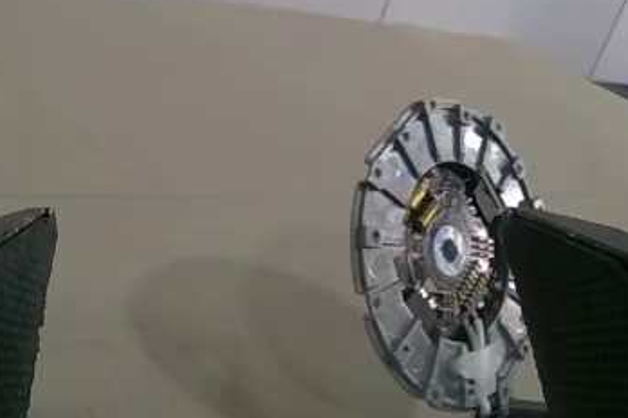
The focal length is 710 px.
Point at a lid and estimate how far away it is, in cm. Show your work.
Pixel: (430, 269)
Edges: (428, 402), (457, 103)
Span in pixels = √((457 - 428)² + (402 - 103)²) = 300 px
Physical span ≈ 9.1 cm
Distance from the camera = focal length · physical span / span in pixels = 710 · 9.1 / 300 = 21.5 cm
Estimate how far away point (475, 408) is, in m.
0.206
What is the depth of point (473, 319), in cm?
21.4
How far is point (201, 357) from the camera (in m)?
0.242
